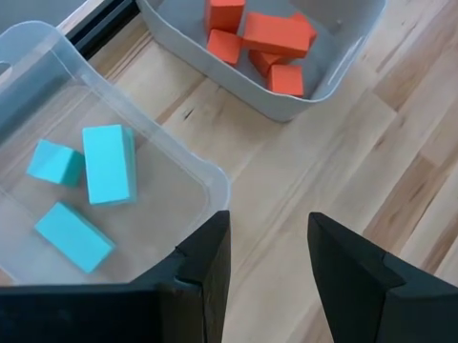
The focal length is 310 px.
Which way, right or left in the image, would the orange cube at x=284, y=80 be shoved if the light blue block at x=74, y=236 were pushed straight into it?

right

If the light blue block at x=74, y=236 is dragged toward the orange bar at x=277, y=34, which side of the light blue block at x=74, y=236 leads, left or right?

right

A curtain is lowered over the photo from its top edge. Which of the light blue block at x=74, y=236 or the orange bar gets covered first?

the orange bar

